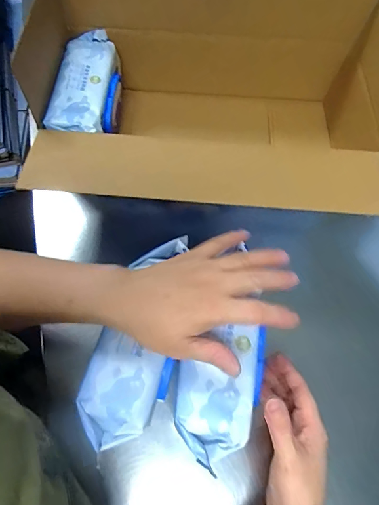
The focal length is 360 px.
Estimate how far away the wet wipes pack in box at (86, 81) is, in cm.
49.6
